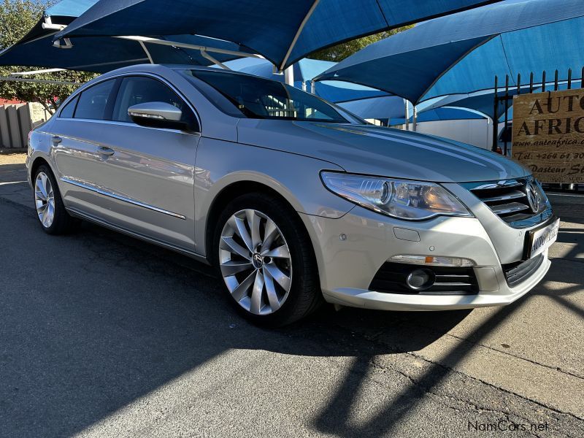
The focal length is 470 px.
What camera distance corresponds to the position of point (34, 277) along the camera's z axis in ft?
12.2

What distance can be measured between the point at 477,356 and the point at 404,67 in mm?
9759

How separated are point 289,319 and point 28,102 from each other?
21343 millimetres

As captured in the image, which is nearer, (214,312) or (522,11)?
(214,312)

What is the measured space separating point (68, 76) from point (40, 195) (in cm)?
1756

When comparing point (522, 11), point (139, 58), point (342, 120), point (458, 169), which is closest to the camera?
point (458, 169)

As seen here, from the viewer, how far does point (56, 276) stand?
3.73 meters

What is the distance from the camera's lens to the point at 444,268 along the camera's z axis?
2328 millimetres

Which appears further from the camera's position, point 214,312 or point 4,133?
point 4,133

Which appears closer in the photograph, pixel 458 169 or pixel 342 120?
pixel 458 169

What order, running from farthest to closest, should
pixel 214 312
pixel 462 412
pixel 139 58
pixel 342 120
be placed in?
pixel 139 58 > pixel 342 120 > pixel 214 312 > pixel 462 412

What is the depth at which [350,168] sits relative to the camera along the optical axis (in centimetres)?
240

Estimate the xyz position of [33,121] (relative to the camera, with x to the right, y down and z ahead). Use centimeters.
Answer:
(-1075, -406, 1955)

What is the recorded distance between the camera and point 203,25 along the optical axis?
751 cm

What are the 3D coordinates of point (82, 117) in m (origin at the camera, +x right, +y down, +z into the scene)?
(-1.92, -0.94, 4.32)

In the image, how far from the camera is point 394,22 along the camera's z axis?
720 cm

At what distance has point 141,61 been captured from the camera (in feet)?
43.1

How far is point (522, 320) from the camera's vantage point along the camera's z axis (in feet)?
9.77

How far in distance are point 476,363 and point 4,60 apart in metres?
11.7

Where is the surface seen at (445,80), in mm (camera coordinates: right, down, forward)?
(4310, -3880, 13164)

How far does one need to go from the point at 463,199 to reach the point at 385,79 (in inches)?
407

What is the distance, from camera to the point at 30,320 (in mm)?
2928

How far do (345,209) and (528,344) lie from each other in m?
1.35
